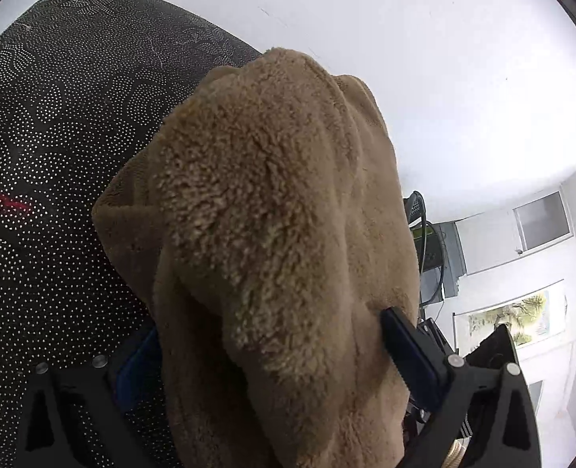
[request] what's the real distance pixel (x=247, y=223) to pixel (x=488, y=265)
a: 188.8 cm b: 92.2 cm c: 386.3 cm d: 45.1 cm
[reply] c
[request] Depth of pixel (x=196, y=139) from the viewer?
a: 5.9 cm b: 3.4 cm
[reply] a
[request] What's the z-distance of pixel (x=488, y=265) from the camera?
a: 436.8 cm b: 257.0 cm
[reply] b
[request] How far away from the viewer does pixel (x=247, y=223) sit?
a: 2.6 cm b: 9.6 cm c: 4.0 cm d: 6.2 cm
[reply] d
[request] what is distance of pixel (x=263, y=238) to the camera
a: 8.9 cm b: 6.2 cm c: 4.3 cm
[reply] b
